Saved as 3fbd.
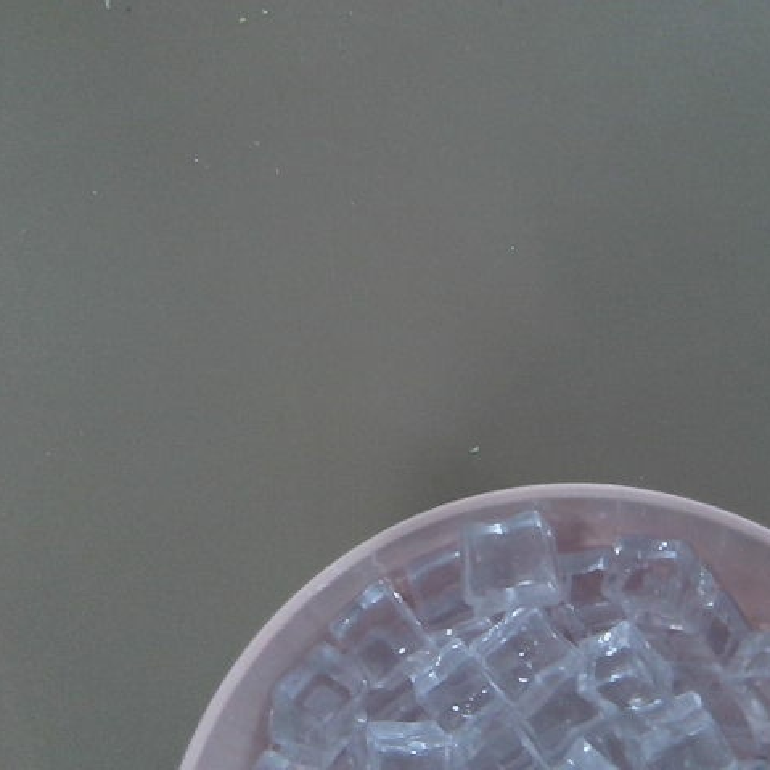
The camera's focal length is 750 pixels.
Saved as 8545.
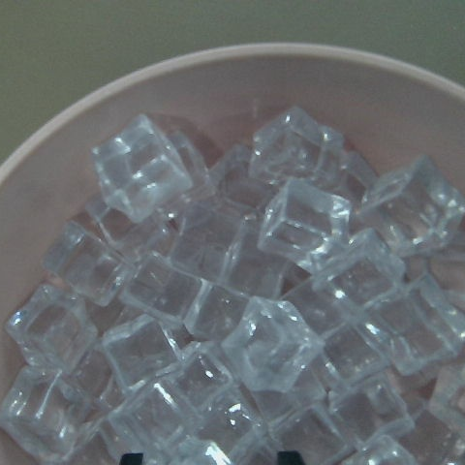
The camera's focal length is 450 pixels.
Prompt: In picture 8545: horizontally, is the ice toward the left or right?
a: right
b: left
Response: b

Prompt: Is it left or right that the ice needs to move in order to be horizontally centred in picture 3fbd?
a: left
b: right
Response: a

